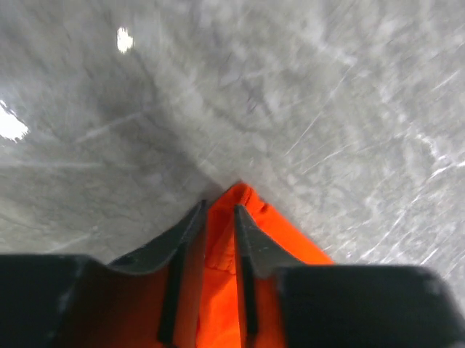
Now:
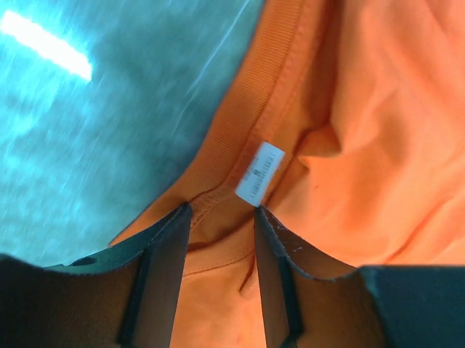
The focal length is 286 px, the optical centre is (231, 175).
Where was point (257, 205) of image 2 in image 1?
moved
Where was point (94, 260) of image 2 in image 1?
on the gripper
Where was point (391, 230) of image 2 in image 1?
out of view
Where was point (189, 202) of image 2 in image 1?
moved
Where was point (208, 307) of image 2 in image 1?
out of view
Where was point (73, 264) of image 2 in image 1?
on the gripper
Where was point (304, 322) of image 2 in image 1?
on the gripper
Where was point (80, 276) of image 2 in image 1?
on the gripper
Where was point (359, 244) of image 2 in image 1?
out of view
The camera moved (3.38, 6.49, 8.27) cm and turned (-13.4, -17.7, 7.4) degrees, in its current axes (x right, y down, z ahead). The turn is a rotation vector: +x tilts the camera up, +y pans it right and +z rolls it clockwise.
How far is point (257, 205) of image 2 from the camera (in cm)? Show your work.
Match in image 1: it moved, so can't triangulate
Depth by eye ~ 14.2 cm
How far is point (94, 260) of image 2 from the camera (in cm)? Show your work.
Match in image 1: it moves with the camera, so can't triangulate
Depth by eye ~ 7.4 cm
